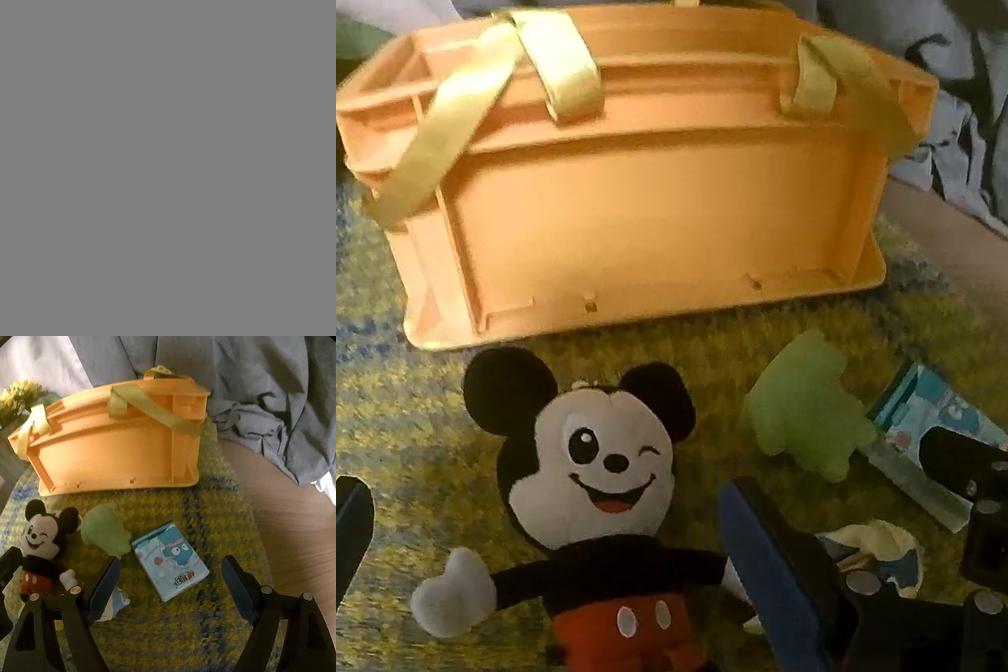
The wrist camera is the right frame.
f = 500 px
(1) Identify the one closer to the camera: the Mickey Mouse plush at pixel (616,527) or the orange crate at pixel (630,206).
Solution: When the Mickey Mouse plush at pixel (616,527) and the orange crate at pixel (630,206) are compared by distance to the camera, the closer is the Mickey Mouse plush.
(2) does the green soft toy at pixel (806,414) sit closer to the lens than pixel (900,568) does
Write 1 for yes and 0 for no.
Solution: 0
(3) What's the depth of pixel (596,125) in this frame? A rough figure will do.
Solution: In this image, the depth of pixel (596,125) is roughly 181 mm.
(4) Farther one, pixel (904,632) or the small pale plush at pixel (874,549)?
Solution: Between pixel (904,632) and the small pale plush at pixel (874,549), the more distant from the lens is the small pale plush at pixel (874,549).
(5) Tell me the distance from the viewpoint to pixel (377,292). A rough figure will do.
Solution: Looking through the camera, pixel (377,292) is about 266 mm away.
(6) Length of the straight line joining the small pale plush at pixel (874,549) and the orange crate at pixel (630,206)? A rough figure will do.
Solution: The distance separating the small pale plush at pixel (874,549) and the orange crate at pixel (630,206) is roughly 175 mm.
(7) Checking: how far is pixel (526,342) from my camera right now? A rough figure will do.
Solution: From the viewpoint of this photo, pixel (526,342) is 246 mm away.
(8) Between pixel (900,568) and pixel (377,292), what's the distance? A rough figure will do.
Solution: The actual distance between pixel (900,568) and pixel (377,292) is close to 309 mm.
